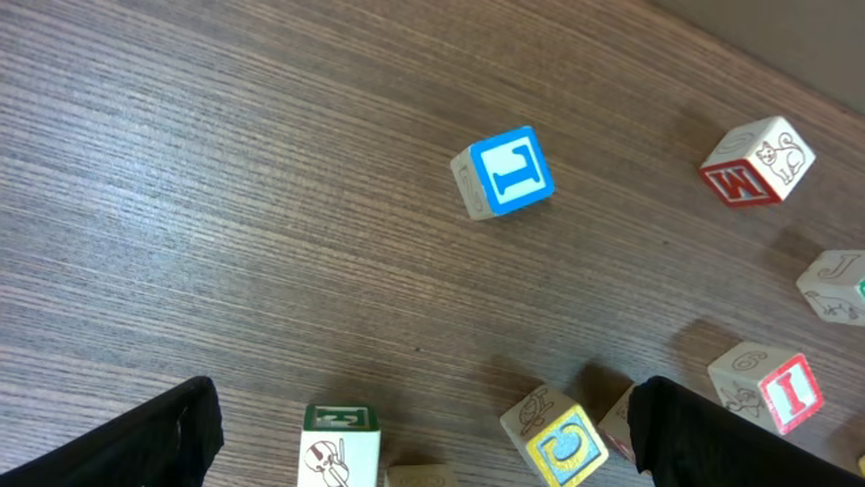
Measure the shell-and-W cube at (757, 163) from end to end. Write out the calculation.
Real size ≈ 4.3 cm
Endpoints: (728, 133), (788, 194)
Apparent size = √((788 - 728)² + (194 - 133)²) = 86 px
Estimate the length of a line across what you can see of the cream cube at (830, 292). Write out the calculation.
Real size ≈ 3.9 cm
Endpoints: (830, 250), (830, 321)
Apparent size = 321 - 250 = 71 px
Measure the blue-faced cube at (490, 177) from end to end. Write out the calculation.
Real size ≈ 4.0 cm
Endpoints: (459, 190), (544, 158)
Apparent size = √((544 - 459)² + (190 - 158)²) = 91 px
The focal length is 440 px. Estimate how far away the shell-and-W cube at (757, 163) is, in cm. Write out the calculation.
Distance = focal length × real size / apparent size = 440 × 4.3 / 86 = 22.0 cm
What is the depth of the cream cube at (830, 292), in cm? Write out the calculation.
Distance = focal length × real size / apparent size = 440 × 3.9 / 71 = 24.2 cm
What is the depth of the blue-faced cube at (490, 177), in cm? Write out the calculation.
Distance = focal length × real size / apparent size = 440 × 4.0 / 91 = 19.3 cm
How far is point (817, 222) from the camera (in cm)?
25.3
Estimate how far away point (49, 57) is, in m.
0.17
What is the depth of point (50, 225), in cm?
17.3
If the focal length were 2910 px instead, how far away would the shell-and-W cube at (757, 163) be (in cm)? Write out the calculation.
Distance = focal length × real size / apparent size = 2910 × 4.3 / 86 = 145.5 cm
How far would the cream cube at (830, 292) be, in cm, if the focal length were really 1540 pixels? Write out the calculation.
Distance = focal length × real size / apparent size = 1540 × 3.9 / 71 = 84.6 cm
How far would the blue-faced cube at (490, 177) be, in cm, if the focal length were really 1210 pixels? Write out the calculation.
Distance = focal length × real size / apparent size = 1210 × 4.0 / 91 = 53.2 cm
